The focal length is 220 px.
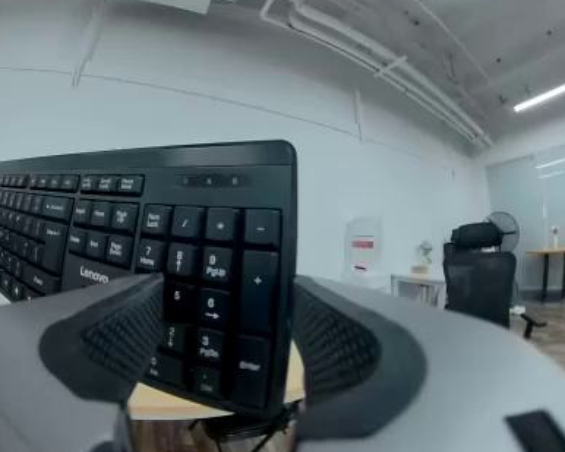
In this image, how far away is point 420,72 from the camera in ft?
6.330

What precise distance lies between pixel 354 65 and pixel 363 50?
0.679 metres

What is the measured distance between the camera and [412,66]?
5.958ft

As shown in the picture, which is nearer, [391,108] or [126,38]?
[126,38]

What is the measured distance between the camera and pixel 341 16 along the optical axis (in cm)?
142.4

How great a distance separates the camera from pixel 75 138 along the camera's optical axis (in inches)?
36.27

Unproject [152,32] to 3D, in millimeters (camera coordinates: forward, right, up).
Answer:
(1106, -966, 1507)

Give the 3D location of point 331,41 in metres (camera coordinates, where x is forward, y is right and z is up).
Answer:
(1.502, 0.512, 1.509)

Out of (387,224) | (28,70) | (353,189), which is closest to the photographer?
(28,70)

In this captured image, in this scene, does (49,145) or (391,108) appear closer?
(49,145)

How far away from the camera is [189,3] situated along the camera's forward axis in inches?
40.48

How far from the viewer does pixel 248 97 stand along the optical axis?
5.053 ft

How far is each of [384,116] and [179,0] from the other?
97.92 inches

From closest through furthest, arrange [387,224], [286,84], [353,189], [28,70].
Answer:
[28,70] < [286,84] < [353,189] < [387,224]

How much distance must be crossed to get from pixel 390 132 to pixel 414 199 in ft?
2.802

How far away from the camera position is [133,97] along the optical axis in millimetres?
1095

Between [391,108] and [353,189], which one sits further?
[391,108]

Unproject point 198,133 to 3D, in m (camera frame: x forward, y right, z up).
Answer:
(1.349, -0.567, 0.625)

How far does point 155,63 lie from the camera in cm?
114.9

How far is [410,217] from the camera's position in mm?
2567

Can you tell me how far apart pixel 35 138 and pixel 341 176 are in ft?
7.945

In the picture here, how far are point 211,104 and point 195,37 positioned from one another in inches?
27.03

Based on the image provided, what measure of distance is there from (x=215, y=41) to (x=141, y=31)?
0.651m
